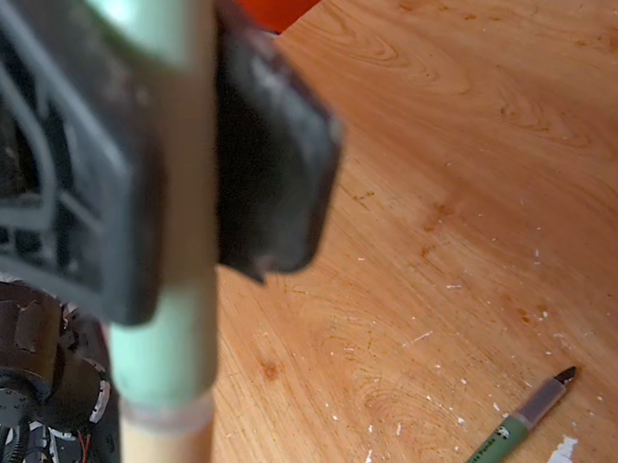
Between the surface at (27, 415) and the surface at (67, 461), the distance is 7.3 cm.
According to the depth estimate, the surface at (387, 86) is 50.5 cm from the camera.
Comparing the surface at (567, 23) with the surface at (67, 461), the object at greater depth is the surface at (567, 23).
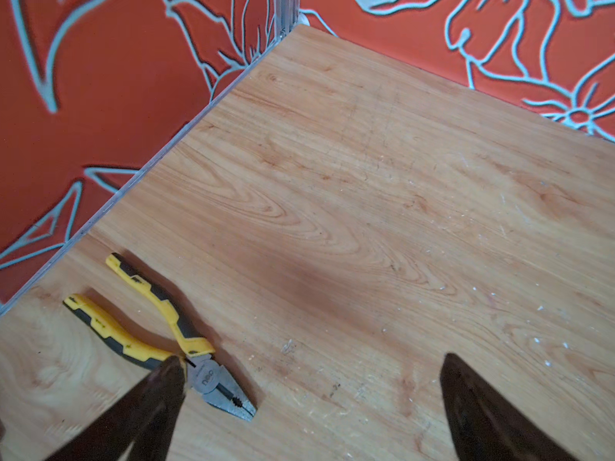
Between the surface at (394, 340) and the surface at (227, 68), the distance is 43.4 cm.
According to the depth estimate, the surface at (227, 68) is 41.1 cm from the camera.
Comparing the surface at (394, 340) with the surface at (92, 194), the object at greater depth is the surface at (92, 194).
